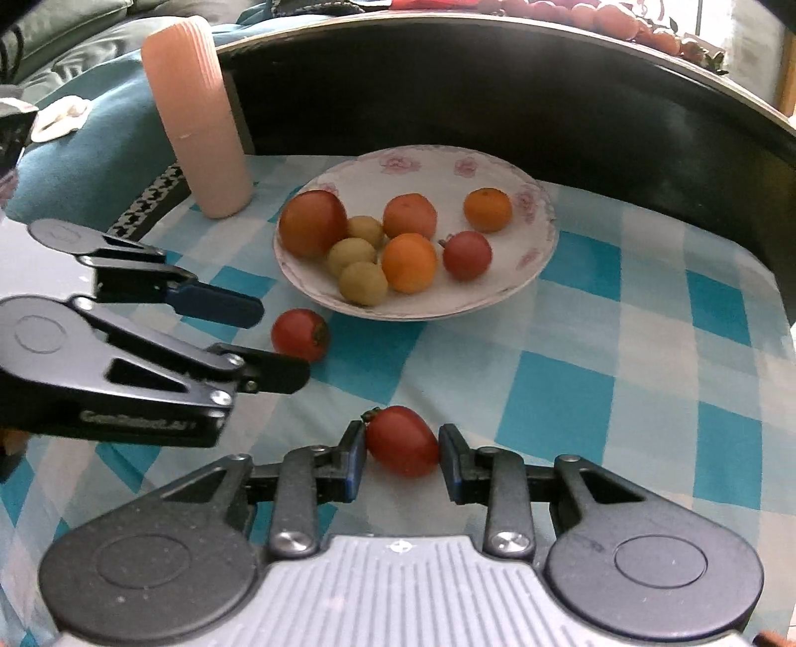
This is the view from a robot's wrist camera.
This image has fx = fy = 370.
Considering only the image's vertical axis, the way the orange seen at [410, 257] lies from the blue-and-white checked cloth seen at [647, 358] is up.
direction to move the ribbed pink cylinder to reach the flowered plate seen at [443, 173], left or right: right
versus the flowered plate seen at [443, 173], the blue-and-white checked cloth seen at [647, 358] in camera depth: closer
